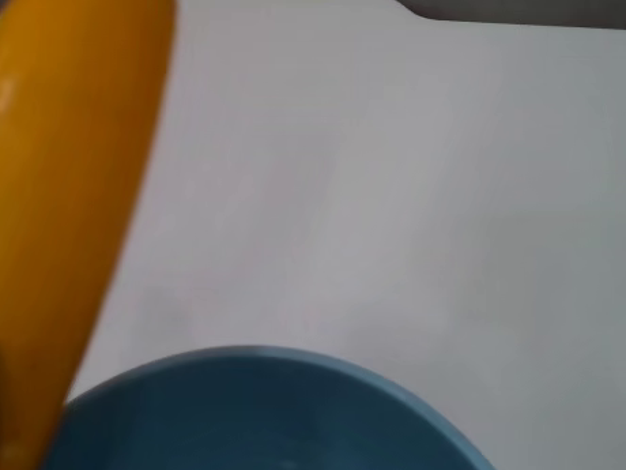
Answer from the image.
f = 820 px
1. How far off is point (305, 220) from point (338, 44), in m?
0.170 m.
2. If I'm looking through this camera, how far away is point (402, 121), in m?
0.481 m.
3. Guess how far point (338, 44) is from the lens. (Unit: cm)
56.6 cm.
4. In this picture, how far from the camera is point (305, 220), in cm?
45.0 cm.
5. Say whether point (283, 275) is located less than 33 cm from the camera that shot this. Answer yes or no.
No.
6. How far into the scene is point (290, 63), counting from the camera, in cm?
56.8 cm.
